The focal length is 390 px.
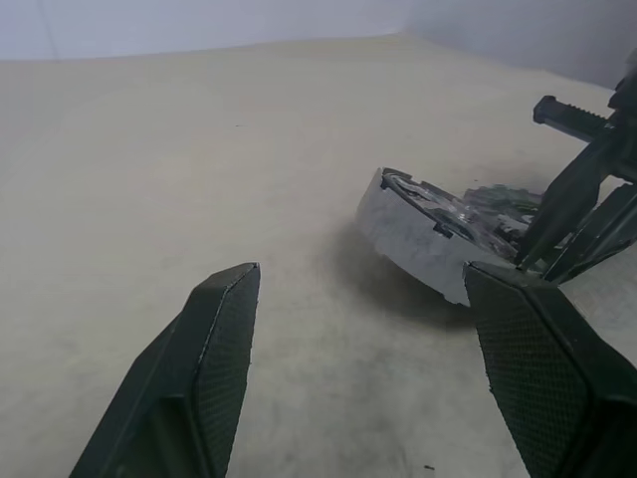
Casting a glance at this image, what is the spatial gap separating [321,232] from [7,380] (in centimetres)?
15.4

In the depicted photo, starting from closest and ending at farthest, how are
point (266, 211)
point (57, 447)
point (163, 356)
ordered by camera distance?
point (163, 356) → point (57, 447) → point (266, 211)

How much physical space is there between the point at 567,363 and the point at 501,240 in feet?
0.420

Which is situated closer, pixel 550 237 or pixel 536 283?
pixel 536 283

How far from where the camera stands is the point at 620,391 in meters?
0.057

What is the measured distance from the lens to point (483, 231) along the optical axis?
0.178 metres

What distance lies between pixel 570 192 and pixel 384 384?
0.359 ft

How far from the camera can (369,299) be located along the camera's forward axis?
0.187m

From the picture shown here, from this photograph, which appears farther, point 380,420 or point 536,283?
point 380,420

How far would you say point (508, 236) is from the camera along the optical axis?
7.30 inches

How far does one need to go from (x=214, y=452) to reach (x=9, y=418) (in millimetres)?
108

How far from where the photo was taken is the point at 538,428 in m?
0.068

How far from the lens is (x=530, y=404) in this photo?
0.232ft

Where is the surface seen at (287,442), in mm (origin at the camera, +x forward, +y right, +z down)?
(129, -11, 67)

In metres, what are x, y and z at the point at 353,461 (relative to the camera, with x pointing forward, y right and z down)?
(0.126, 0.011, 0.072)

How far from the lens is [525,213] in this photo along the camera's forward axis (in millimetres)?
212

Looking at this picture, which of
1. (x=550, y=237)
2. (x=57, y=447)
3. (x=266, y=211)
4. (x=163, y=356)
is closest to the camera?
(x=163, y=356)

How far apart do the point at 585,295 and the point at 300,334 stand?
0.510 ft

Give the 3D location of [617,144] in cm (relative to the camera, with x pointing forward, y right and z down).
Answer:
(15.8, 12.2, -3.9)

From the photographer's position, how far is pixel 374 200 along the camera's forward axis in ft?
0.586

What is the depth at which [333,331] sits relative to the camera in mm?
169

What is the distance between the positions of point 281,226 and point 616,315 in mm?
181

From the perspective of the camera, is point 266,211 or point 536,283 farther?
point 266,211
